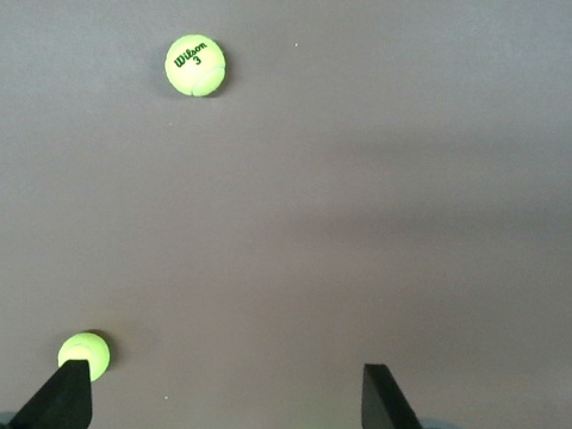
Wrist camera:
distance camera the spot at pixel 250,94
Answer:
Approx. 57.5 cm
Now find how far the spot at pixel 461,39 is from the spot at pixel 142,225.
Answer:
Approx. 46.7 cm
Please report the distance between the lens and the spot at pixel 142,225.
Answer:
Approx. 60.9 cm
